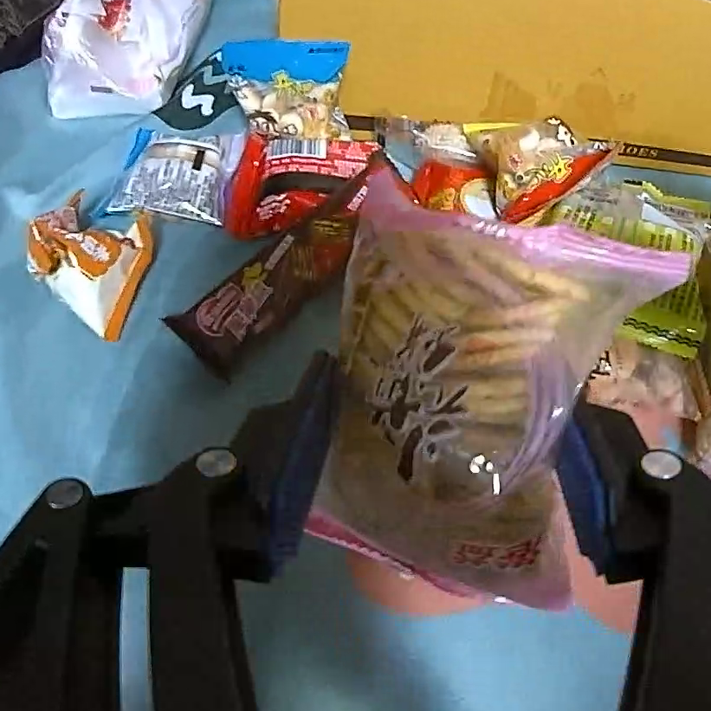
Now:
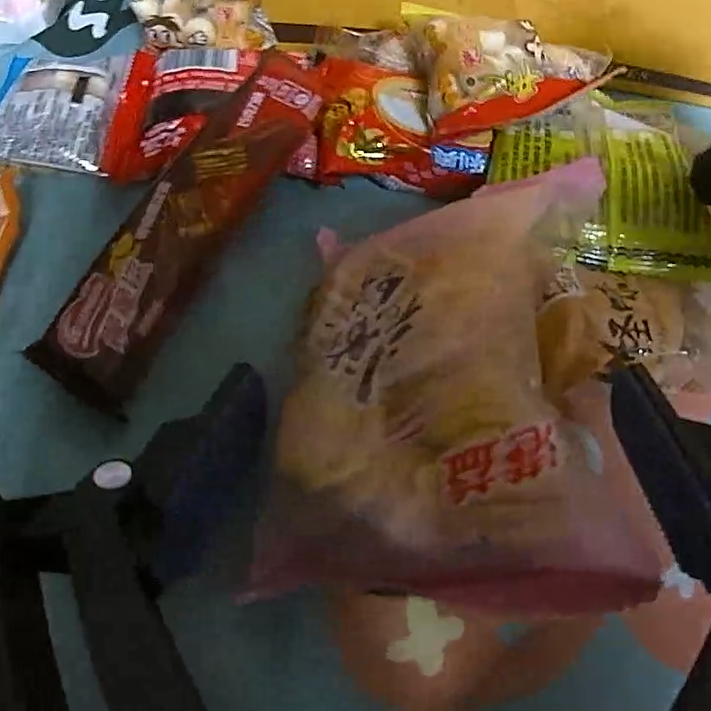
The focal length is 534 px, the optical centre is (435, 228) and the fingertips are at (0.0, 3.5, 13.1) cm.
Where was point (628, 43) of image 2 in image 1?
[638, 127]
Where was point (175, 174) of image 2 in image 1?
[296, 234]
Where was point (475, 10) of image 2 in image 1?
[505, 110]
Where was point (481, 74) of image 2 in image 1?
[526, 170]
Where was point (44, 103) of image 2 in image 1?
[171, 169]
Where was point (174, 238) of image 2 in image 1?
[290, 275]
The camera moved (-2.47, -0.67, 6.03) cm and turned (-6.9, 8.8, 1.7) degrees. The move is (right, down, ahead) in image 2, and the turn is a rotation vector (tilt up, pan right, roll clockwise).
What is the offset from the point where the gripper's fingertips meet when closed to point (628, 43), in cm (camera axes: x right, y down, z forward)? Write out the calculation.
Match in image 1: (638, 127)
Lens distortion: noticeable, but triangulation still works here
With the camera's turn undone = (638, 127) rotated by (6.9, -8.8, -1.7) degrees = (549, 60)
Shift in x = 549 - 628 = -79 px
Pixels from centre = 549 - 435 = 114 px
Depth = (focal length × move right - pixels from centre × move ahead) / shift = (534 × (-2.47) - 114 × 6.03) / (-79) = (-1318.98 - 687.42) / (-79) = -2006.4 / (-79) = 25.4 cm
Right of the camera ≈ 10.1 cm
Down from the camera ≈ -9.7 cm
From the fingertips = (right, down, depth) - fingertips = (10.1, -9.7, 25.4) - (0.0, 3.5, 13.1) = (10.1, -13.2, 12.3) cm
Between the fingers? no
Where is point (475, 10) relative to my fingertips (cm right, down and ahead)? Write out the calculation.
Match in image 1: (505, 110)
Lens distortion: small
With the camera's turn undone = (505, 110) rotated by (6.9, -8.8, -1.7) degrees = (419, 41)
Shift in x = 419 - 475 = -56 px
Pixels from centre = 419 - 435 = -16 px
Depth = (focal length × move right - pixels from centre × move ahead) / shift = (534 × (-2.47) - (-16) × 6.03) / (-56) = (-1318.98 - (-96.48)) / (-56) = -1222.5 / (-56) = 21.8 cm
Right of the camera ≈ 1.7 cm
Down from the camera ≈ -9.5 cm
From the fingertips = (right, down, depth) - fingertips = (1.7, -9.5, 21.8) - (0.0, 3.5, 13.1) = (1.7, -13.0, 8.7) cm
Between the fingers? no
